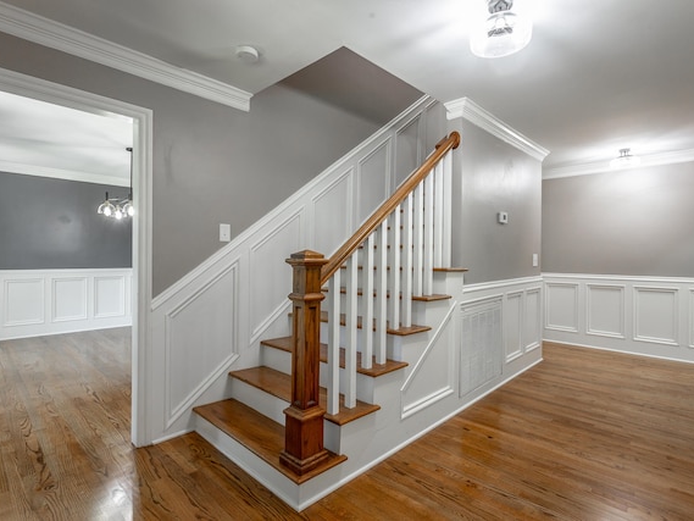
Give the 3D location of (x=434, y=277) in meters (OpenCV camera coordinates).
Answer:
(0.64, 0.12, 2.59)

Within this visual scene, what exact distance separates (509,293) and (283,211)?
2.15 metres

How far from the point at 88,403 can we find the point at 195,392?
1.15 meters

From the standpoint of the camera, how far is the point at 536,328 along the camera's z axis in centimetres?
383

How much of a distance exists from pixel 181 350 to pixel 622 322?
15.8ft

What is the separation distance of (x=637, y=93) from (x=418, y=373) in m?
2.48

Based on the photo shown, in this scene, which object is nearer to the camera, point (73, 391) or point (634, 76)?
point (634, 76)

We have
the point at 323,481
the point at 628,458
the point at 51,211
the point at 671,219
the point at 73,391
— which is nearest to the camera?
the point at 323,481

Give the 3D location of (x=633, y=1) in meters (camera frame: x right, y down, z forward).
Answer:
(1.30, -1.17, 1.60)

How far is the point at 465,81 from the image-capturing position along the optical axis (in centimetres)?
238

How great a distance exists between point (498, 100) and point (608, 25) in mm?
904

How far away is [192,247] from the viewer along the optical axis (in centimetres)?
237

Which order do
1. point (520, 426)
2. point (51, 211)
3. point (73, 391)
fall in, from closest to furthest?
point (520, 426)
point (73, 391)
point (51, 211)

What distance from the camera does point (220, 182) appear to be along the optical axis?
250 cm

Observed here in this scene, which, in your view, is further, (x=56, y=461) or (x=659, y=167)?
(x=659, y=167)

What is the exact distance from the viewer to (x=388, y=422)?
82.0 inches

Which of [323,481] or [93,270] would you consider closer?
[323,481]

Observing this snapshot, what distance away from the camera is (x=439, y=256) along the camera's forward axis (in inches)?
103

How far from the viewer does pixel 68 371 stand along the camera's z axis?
3681mm

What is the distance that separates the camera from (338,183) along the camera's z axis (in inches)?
127

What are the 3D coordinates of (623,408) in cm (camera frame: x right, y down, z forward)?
(215, 114, 275)

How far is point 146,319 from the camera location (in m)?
2.19

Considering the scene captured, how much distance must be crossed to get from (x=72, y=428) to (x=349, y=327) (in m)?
2.08
